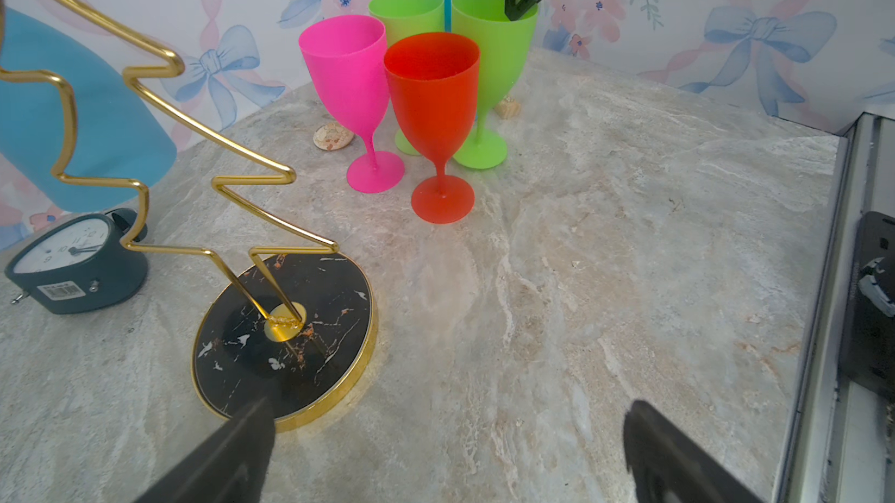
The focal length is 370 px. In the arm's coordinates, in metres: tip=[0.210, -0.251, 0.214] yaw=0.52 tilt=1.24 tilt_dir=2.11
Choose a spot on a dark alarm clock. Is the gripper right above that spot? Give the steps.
Dark alarm clock: pixel (76, 269)
Spot straight below the gripper: below the picture
Gap right in the picture ≈ -0.336 m
Gap up in the picture ≈ 0.169 m
Picture right, in the arm's axes = (cos(yaw), sin(yaw)) = (cos(0.52), sin(0.52)) = (0.868, 0.497)
Picture up, in the arm's axes = (-sin(yaw), cos(yaw)) = (-0.497, 0.868)
Move = gap right × picture right + gap up × picture up = -0.336 × (0.868, 0.497) + 0.169 × (-0.497, 0.868) = (-0.376, -0.020) m
Goal = tip + move = (0.210, -0.251) + (-0.376, -0.020) = (-0.166, -0.271) m
Length of the move = √((-0.376)² + (-0.020)²) = 0.377 m
Lined up (within 0.02 m)? 0.377 ≥ 0.02, so no
